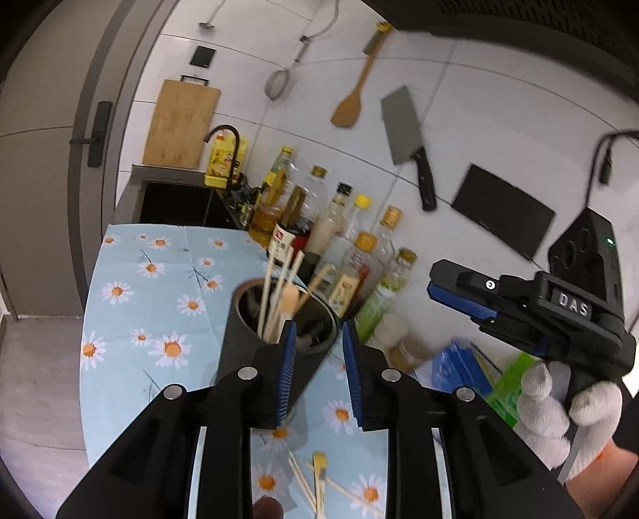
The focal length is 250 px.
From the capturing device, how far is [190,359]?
29.7 cm

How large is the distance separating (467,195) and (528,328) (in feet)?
0.918

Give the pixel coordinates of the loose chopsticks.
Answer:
(304,483)

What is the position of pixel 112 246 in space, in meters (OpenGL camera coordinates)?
(-0.459, 0.046, -0.396)

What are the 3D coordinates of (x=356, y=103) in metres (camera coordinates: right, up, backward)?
(0.090, 0.419, -0.529)

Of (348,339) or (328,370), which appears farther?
(328,370)

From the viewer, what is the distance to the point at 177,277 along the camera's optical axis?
42.6 centimetres

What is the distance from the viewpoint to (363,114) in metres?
0.524

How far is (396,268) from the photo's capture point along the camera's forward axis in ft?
1.362

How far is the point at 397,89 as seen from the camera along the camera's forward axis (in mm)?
424

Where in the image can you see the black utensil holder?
(276, 339)

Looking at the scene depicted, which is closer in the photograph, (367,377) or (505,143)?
(367,377)

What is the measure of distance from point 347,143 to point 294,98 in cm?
40.1

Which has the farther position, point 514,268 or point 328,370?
point 328,370

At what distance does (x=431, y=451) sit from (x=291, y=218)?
1.841 ft

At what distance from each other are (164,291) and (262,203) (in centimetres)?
36.2

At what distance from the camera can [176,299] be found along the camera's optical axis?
378mm

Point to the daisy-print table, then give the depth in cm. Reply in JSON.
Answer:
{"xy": [132, 319], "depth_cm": 29.5}

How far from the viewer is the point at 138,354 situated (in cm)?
25.7

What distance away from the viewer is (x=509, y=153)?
28.6 centimetres
